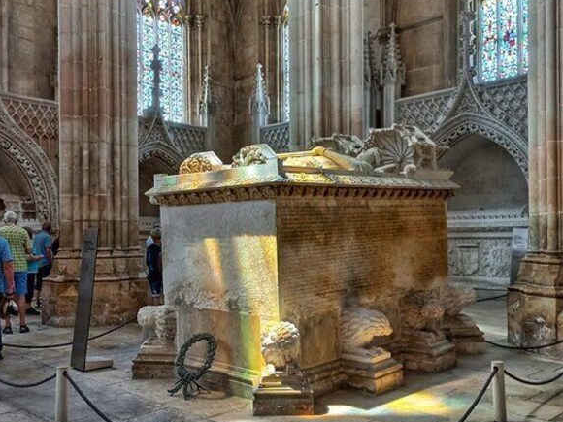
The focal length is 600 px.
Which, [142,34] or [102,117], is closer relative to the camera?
[102,117]

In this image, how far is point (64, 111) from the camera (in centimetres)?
892

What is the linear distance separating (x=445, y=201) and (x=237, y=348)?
2.93 m

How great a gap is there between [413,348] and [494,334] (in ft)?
8.48

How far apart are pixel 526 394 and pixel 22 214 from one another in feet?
41.3

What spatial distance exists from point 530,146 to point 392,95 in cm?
903

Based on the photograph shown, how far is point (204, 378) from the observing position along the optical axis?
490cm

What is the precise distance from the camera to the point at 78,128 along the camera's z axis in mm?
8945

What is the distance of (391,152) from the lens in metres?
6.15

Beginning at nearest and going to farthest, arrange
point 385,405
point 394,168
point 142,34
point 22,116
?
point 385,405 → point 394,168 → point 22,116 → point 142,34

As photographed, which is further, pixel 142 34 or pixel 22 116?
pixel 142 34

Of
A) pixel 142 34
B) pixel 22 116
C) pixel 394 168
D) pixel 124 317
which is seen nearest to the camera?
pixel 394 168

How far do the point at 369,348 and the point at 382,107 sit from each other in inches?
461

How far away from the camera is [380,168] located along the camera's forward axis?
591cm

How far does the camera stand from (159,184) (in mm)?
5344

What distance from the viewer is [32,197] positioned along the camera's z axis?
14.2m

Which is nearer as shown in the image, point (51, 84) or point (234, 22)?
point (51, 84)

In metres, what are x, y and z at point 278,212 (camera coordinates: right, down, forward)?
(-0.03, 0.02, 4.47)

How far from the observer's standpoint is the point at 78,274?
871 centimetres

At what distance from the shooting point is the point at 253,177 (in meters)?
4.54

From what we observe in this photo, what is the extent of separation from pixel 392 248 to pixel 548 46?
3.04 m

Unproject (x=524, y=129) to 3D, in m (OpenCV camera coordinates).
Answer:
(5.29, -1.77, 13.51)

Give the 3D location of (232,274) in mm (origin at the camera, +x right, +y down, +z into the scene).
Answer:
(-391, 502, 4749)
